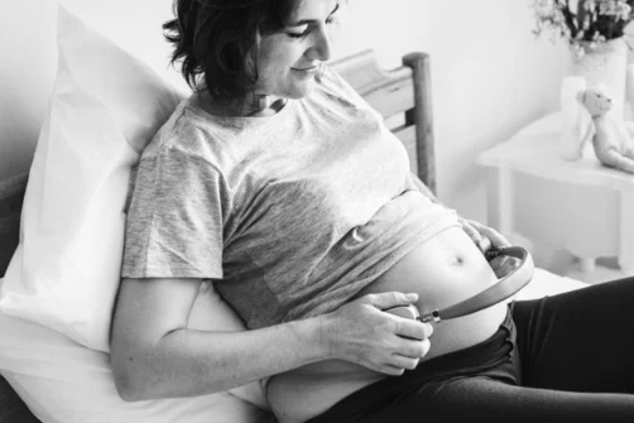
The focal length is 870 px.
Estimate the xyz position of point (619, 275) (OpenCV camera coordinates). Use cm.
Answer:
(82, 17, 236)

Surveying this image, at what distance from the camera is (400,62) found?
6.96 ft

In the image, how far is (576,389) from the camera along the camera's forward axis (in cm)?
124

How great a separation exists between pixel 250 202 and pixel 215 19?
258 millimetres

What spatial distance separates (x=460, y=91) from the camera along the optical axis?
92.3 inches

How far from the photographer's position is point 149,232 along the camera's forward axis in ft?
3.70

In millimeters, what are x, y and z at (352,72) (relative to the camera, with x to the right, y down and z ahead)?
(73, -280, 1755)

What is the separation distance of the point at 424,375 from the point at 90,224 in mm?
495

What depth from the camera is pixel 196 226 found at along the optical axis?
1.14 metres

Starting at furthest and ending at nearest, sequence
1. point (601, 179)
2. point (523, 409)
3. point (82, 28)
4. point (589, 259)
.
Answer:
point (589, 259) → point (601, 179) → point (82, 28) → point (523, 409)

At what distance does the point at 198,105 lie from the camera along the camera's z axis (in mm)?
1283

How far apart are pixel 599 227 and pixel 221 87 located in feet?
4.14

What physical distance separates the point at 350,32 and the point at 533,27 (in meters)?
0.83

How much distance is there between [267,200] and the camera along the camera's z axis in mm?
1232

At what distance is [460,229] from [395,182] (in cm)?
13

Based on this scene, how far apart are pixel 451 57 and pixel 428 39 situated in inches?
4.4

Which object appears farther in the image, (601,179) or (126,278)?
(601,179)

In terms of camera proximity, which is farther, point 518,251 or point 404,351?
point 518,251

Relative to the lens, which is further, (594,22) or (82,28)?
(594,22)

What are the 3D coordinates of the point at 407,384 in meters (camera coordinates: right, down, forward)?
(0.12, 0.23, 1.17)

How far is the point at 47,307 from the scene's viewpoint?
111cm

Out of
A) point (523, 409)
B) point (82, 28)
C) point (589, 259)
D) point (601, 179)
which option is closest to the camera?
point (523, 409)

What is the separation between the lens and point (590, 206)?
7.04 ft
